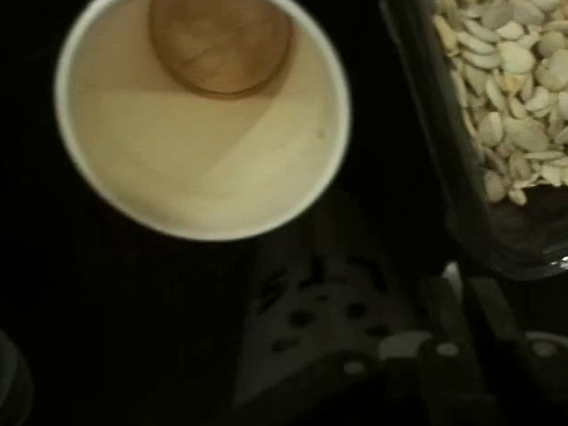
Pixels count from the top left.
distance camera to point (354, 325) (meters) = 0.231
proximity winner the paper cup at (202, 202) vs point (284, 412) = point (284, 412)
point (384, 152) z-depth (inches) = 13.4
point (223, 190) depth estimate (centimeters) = 24.9
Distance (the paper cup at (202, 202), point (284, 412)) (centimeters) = 14.4
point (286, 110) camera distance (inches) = 10.8
